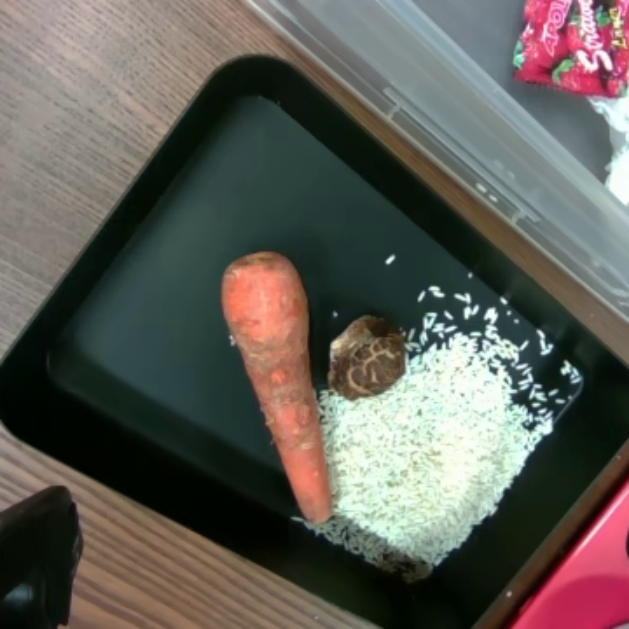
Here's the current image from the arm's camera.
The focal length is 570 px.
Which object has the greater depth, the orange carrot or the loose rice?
The loose rice.

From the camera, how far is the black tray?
Approx. 0.269 m.

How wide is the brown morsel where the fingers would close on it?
Approx. 0.037 m.

